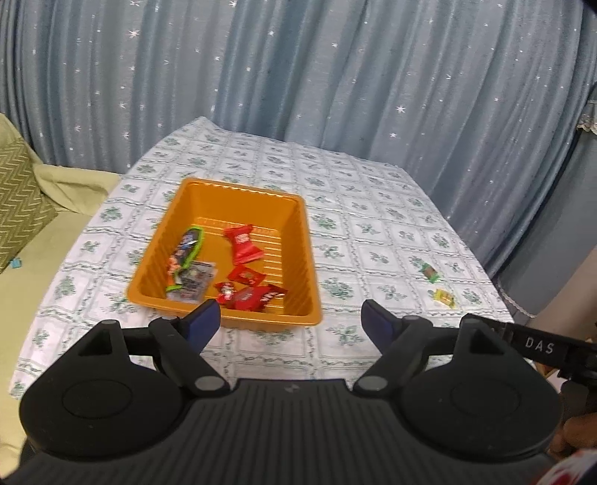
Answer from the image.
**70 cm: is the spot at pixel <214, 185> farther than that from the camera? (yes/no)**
No.

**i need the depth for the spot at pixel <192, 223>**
46.7 cm.

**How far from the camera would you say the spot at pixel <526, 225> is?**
109.9 cm.

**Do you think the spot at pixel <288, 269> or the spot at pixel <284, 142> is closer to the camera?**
The spot at pixel <288, 269>.

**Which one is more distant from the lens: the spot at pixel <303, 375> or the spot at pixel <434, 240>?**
The spot at pixel <434, 240>.

